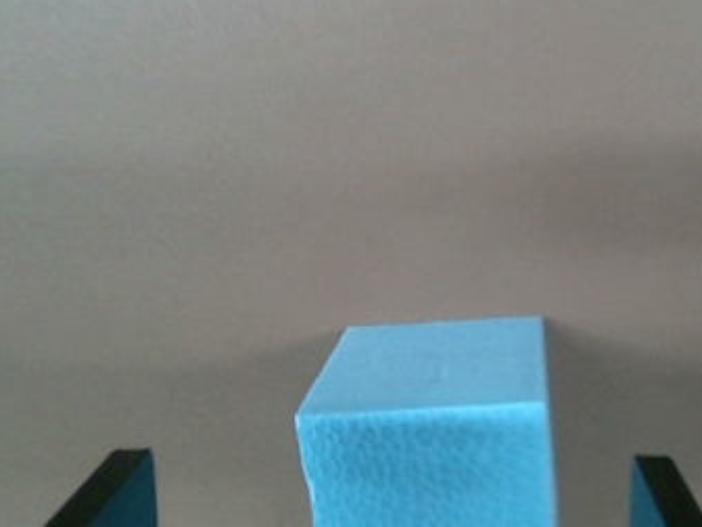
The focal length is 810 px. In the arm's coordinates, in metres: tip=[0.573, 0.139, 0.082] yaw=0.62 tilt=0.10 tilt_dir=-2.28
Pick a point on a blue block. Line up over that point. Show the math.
Blue block: at (423, 425)
Spot straight below the gripper: (415, 427)
Offset right in the image ≈ 0.002 m
Offset up in the image ≈ 0.001 m
Image right, in the arm's axes = (cos(yaw), sin(yaw)) = (cos(0.62), sin(0.62)) = (0.814, 0.581)
Image up, in the arm's axes = (-sin(yaw), cos(yaw)) = (-0.581, 0.814)
Move = offset right × image right + offset up × image up = 0.002 × (0.814, 0.581) + 0.001 × (-0.581, 0.814) = (0.001, 0.002) m
Goal = tip + move = (0.573, 0.139) + (0.001, 0.002) = (0.574, 0.141) m
Length of the move = √(0.001² + 0.002²) = 0.002 m
Already lined up (within 0.02 m)? 0.002 < 0.02, so yes
